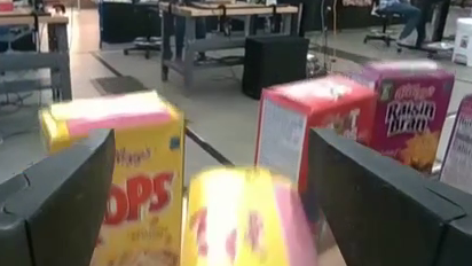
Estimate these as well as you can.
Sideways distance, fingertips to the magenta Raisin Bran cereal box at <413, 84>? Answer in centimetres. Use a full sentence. Taken left-right from the claw, the magenta Raisin Bran cereal box at <413, 84> is located 17.5 cm to the right.
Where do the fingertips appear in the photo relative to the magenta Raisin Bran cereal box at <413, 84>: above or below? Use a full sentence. The fingertips appear below the magenta Raisin Bran cereal box at <413, 84> in the photo.
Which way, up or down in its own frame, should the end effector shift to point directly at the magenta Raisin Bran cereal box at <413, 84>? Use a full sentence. In gripper coordinates, the vertical direction toward the magenta Raisin Bran cereal box at <413, 84> is down.
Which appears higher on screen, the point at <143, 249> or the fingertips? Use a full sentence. The fingertips are higher in the photo.
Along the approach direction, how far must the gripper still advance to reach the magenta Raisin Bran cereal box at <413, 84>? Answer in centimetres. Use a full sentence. Measured along the approach axis, the fingertips are short of the magenta Raisin Bran cereal box at <413, 84> by 18.2 cm.
